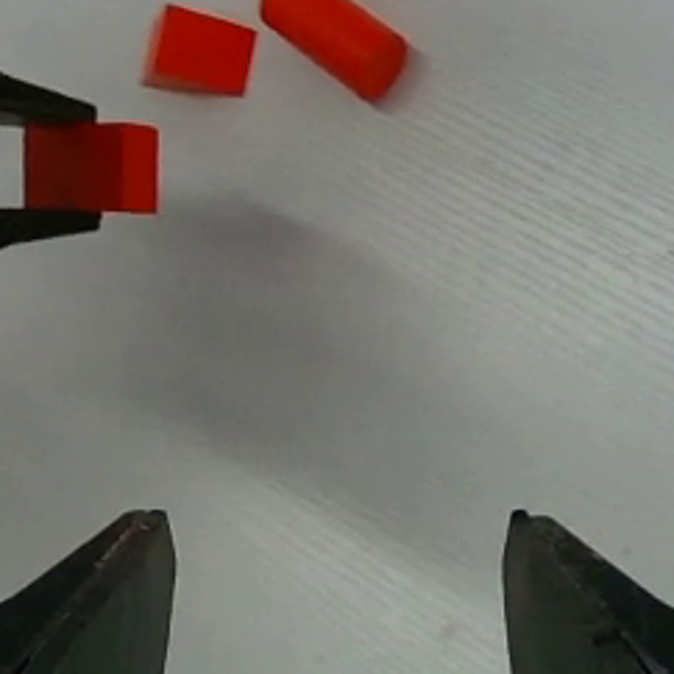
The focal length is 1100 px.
If the small red block at (204, 51) and the red cylinder at (307, 12) swapped places, which way would the small red block at (204, 51) have to move across the image, right or left? Answer: right
A gripper sweeps horizontally across the image from the right edge to the left edge. Which does it pass first, the small red block at (204, 51) or the red cylinder at (307, 12)? Answer: the red cylinder
